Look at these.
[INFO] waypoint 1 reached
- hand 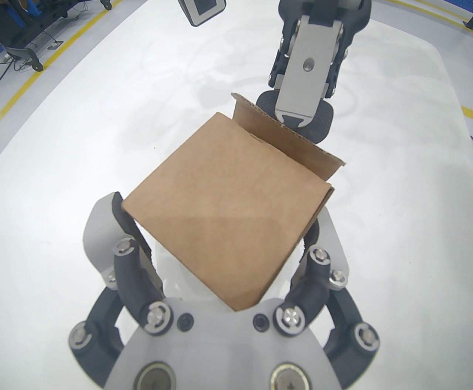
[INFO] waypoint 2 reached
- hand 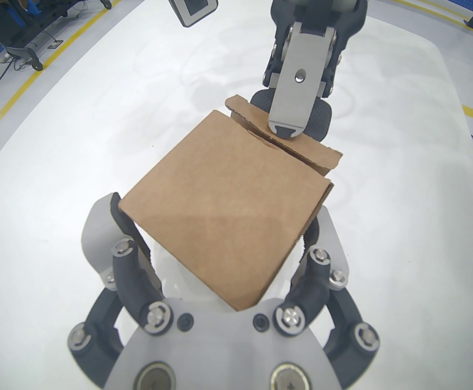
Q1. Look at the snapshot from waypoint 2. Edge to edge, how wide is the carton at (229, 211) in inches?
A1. I'd estimate 3.4 inches.

